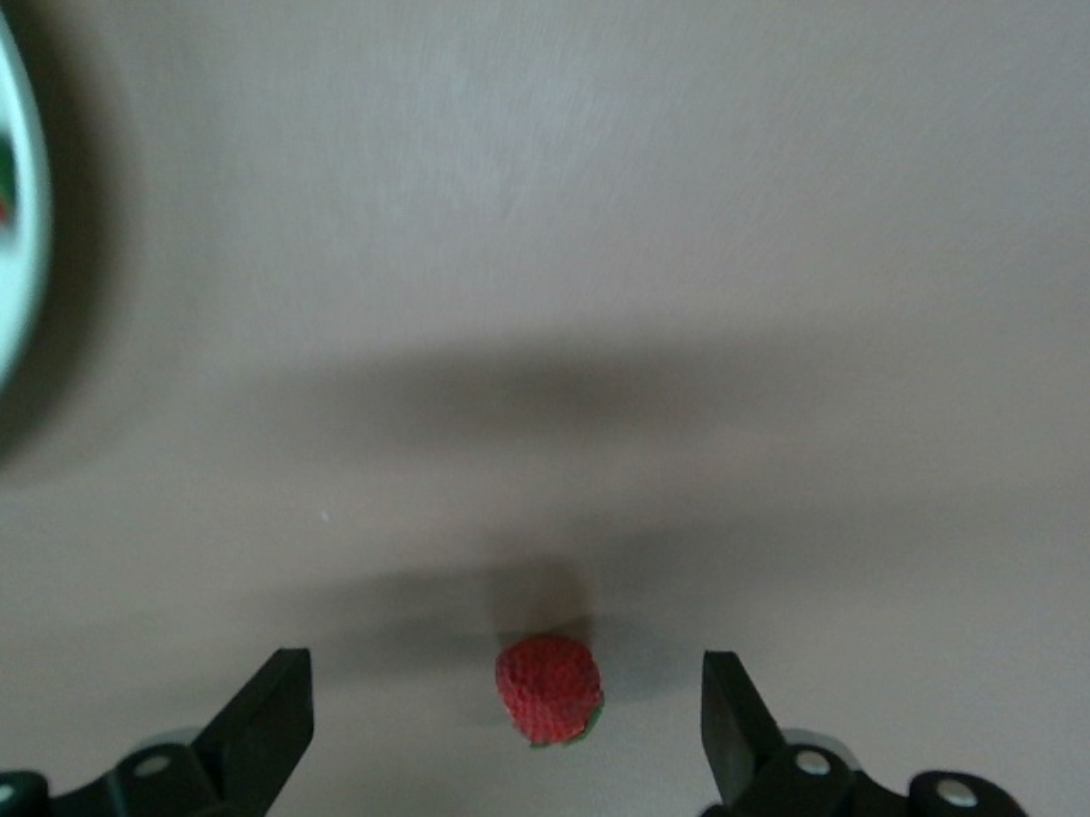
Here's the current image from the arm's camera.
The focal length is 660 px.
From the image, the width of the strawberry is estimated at 2.9 cm.
